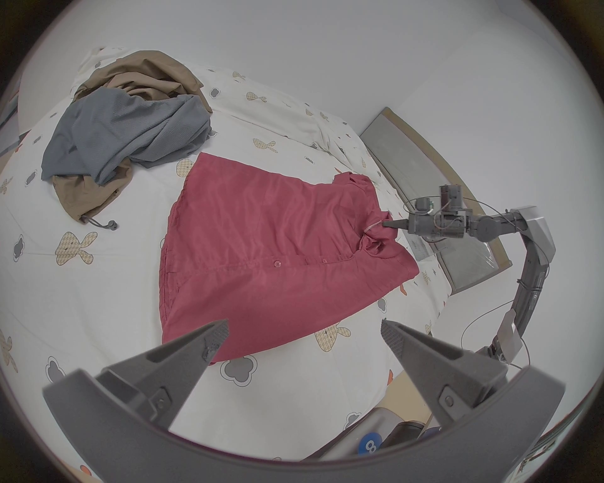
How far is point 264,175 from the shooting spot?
0.348m

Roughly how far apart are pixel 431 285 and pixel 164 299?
89.7 cm

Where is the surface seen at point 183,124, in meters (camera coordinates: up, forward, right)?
(0.225, 0.224, -0.226)

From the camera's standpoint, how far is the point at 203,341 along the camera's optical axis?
0.218ft

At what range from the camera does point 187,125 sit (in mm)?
233

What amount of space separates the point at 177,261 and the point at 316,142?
2.253 ft

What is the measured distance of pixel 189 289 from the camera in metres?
0.178

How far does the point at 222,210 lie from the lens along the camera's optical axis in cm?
26.1

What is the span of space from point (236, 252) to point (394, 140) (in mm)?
1444

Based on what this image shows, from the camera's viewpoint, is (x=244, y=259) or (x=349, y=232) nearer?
(x=244, y=259)

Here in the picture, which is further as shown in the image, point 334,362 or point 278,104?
point 278,104

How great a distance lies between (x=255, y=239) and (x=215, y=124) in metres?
0.414

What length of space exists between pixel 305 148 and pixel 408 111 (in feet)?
4.231

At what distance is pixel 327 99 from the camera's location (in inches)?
36.07

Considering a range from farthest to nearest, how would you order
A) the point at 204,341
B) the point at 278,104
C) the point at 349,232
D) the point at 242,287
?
the point at 278,104 > the point at 349,232 > the point at 242,287 > the point at 204,341

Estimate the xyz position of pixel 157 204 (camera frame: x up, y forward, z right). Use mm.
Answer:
(60, 205, -232)

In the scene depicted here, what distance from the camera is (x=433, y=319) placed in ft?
1.589

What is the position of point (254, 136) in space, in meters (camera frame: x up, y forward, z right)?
(0.345, 0.462, -0.153)

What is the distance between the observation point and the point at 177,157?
26.0 centimetres

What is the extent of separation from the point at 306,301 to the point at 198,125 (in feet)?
1.326

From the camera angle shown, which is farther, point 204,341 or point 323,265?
point 323,265

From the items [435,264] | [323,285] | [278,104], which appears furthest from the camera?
[435,264]

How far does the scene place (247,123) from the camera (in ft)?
1.595
